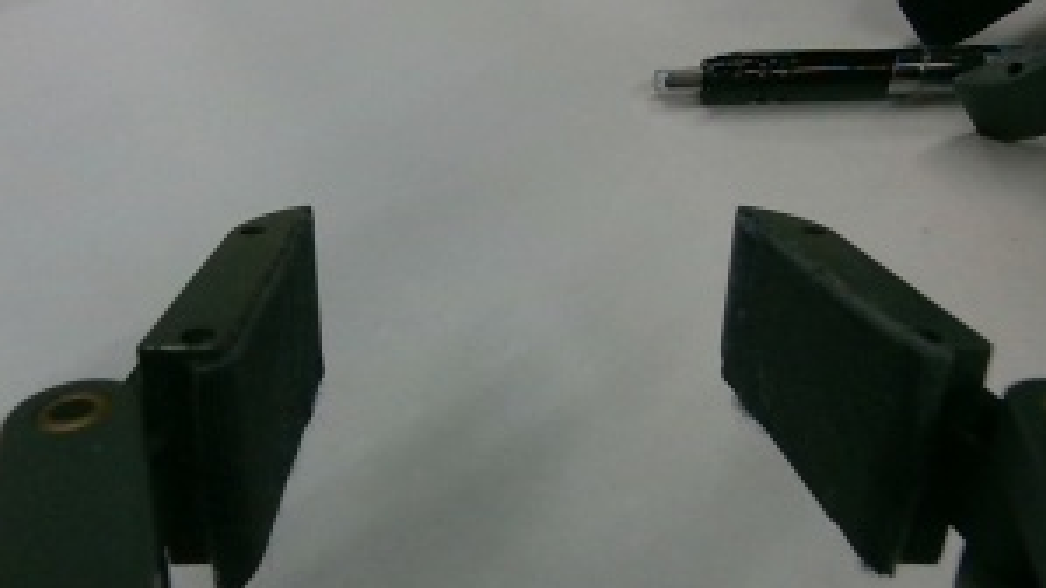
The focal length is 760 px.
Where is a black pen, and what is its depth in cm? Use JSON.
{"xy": [792, 75], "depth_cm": 17.9}
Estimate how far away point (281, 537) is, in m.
0.12
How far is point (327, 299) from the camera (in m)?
0.15
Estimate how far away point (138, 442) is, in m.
0.06
